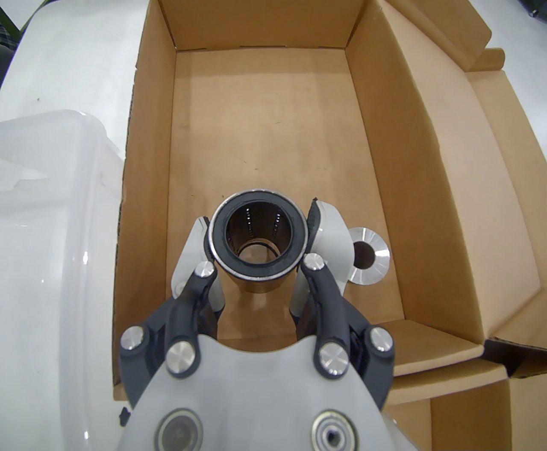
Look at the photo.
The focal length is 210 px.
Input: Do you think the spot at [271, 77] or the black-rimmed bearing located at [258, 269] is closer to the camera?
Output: The black-rimmed bearing located at [258, 269]
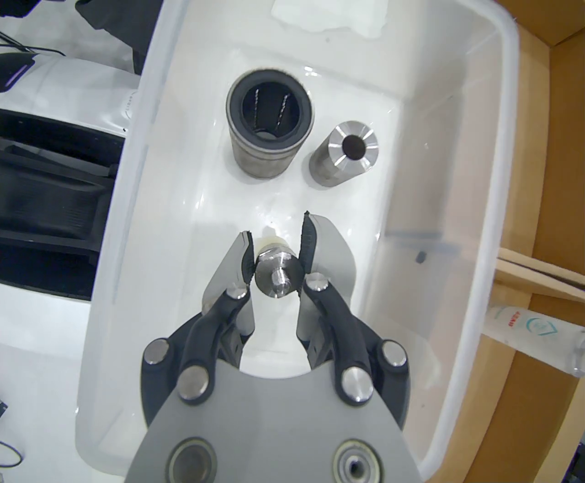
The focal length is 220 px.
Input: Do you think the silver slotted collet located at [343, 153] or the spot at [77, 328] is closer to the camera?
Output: The silver slotted collet located at [343, 153]
